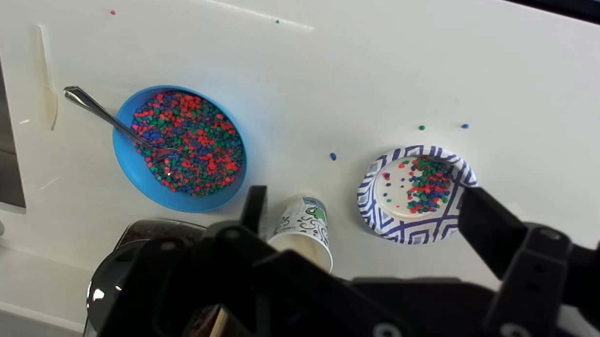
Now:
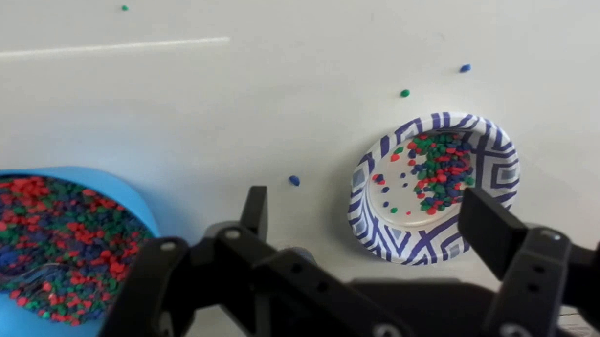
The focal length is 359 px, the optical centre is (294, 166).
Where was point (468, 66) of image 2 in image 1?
[467, 125]
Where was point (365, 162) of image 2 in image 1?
[380, 160]
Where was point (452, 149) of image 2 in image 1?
[440, 174]
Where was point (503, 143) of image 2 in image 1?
[470, 180]
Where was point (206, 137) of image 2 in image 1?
[291, 110]
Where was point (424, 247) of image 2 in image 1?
[398, 230]
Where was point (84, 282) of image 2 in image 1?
[189, 167]
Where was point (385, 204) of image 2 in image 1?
[384, 194]
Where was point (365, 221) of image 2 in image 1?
[367, 197]
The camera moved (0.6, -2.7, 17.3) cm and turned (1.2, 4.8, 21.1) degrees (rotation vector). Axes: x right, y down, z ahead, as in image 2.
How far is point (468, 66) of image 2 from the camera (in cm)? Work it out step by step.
Match in image 1: (467, 125)
Lens distortion: small
Without the rotation = (467, 125) rotated by (-1.2, -4.8, -21.1) degrees = (408, 82)
Shift in x = 408 − 468 = -60 px
Pixels from centre = 408 − 294 = 114 px
Depth = (focal length × move right − pixels from centre × move ahead) / shift = (359 × 0.6 − 114 × 17.3) / (-60) = (215.4 − 1972.2) / (-60) = -1756.8 / (-60) = 29.3 cm
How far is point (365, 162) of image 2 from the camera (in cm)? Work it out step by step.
Match in image 1: (380, 160)
Lens distortion: small
Without the rotation = (380, 160) rotated by (-1.2, -4.8, -21.1) degrees = (343, 143)
Shift in x = 343 − 365 = -22 px
Pixels from centre = 343 − 294 = 49 px
Depth = (focal length × move right − pixels from centre × move ahead) / shift = (359 × 0.6 − 49 × 17.3) / (-22) = (215.4 − 847.7) / (-22) = -632.3 / (-22) = 28.7 cm
